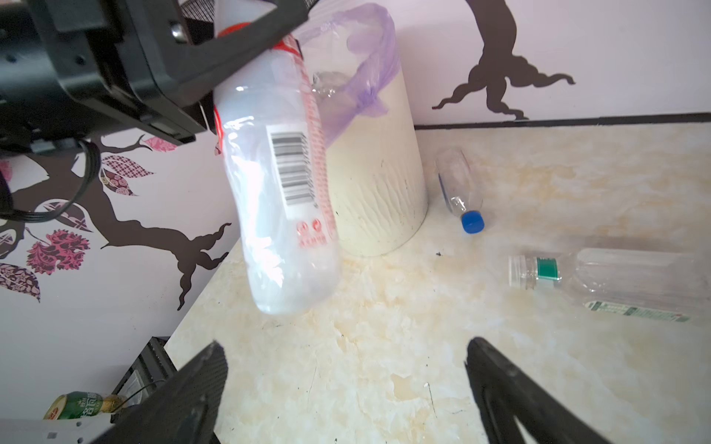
### Compared with the spot now at the image centre, does the blue cap at pixel x=472, y=221 slip out of the picture earlier or later when the camera turns right?
Later

### Which answer, left or right, is the mistaken side of the gripper where the blue-capped bottle at pixel x=460, y=190 sits in the camera view?
Left

